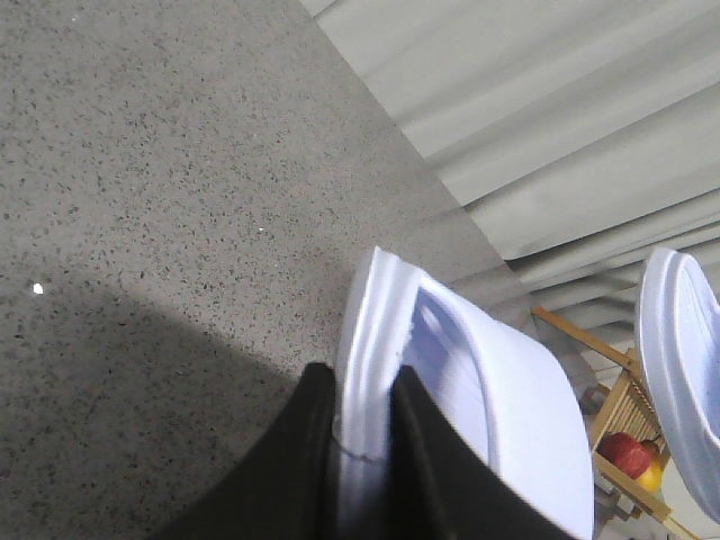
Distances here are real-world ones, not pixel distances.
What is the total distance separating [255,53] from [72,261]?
0.271 m

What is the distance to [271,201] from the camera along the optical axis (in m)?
0.413

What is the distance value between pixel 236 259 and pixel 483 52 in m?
0.450

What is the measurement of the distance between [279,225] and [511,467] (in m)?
0.313

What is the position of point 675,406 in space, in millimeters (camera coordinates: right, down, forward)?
(158, 80, 281)

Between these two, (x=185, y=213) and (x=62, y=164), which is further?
(x=185, y=213)

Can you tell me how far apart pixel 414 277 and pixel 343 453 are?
1.71 inches

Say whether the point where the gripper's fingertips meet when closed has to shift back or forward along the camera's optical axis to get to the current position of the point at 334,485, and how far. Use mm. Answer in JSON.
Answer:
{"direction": "back", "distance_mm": 24}

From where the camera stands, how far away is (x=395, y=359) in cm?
10.6

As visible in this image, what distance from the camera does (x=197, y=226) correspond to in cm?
33.6

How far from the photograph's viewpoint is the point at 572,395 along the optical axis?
0.486 feet

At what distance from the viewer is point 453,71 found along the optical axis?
0.682 metres

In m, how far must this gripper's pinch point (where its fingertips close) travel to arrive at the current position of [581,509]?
0.064

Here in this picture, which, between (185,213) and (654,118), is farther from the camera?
(654,118)

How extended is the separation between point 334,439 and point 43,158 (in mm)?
232

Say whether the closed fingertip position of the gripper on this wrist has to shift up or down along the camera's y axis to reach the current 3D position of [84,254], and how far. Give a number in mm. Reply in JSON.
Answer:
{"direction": "up", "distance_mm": 30}

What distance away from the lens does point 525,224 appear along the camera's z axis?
2.982ft

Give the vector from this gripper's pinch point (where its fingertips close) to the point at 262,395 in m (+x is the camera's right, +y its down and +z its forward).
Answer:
(-0.059, 0.056, 0.220)

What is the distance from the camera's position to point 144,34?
0.351 m

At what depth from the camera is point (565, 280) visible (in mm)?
1099

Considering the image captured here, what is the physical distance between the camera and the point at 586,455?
0.469 feet

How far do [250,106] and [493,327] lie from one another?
0.340 meters

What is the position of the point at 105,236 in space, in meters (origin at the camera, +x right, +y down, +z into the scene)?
(-0.126, -0.005, 0.276)

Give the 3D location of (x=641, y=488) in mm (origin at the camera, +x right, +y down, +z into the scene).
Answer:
(414, 355, 825)

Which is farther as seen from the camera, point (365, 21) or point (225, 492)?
point (365, 21)

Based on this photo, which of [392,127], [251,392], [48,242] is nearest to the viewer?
[48,242]

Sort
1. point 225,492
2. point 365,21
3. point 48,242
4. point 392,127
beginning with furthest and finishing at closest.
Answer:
point 392,127
point 365,21
point 48,242
point 225,492
